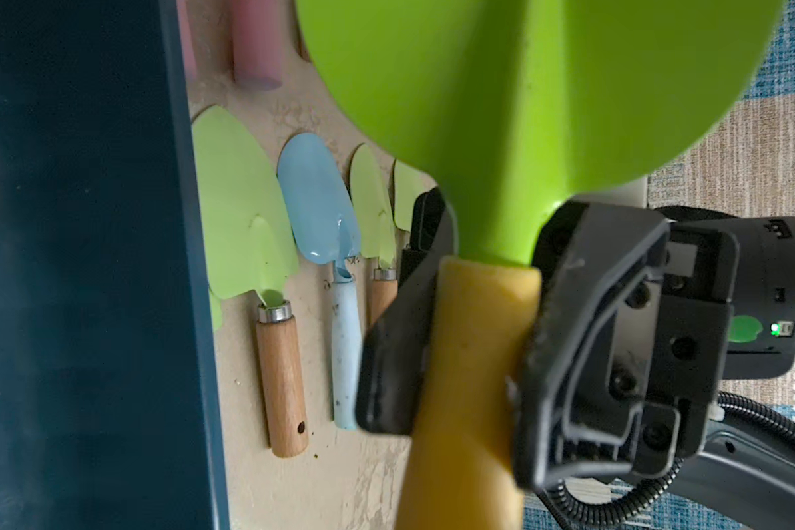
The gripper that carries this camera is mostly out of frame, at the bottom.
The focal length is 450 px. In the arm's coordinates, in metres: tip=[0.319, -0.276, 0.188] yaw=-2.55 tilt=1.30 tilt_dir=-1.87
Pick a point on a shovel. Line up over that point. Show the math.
Shovel: at (538, 26)
Going straight down, the gripper lands at: (1, 460)
Gap right in the image ≈ -0.032 m, after correcting for the viewing angle (in raw pixels, the point is right of the landing spot)
Gap up in the image ≈ 0.081 m
Image right, in the arm's axes = (cos(yaw), sin(yaw)) = (cos(-2.55), sin(-2.55)) = (-0.830, -0.558)
Image up, in the arm's axes = (-sin(yaw), cos(yaw)) = (0.558, -0.830)
Move = gap right × image right + gap up × image up = -0.032 × (-0.830, -0.558) + 0.081 × (0.558, -0.830) = (0.072, -0.049) m
New position = tip + move = (0.319, -0.276) + (0.072, -0.049) = (0.391, -0.325) m
Length of the move = √(0.072² + (-0.049)²) = 0.087 m
Lined up to begin with (within 0.02 m)? 0.087 ≥ 0.02, so no
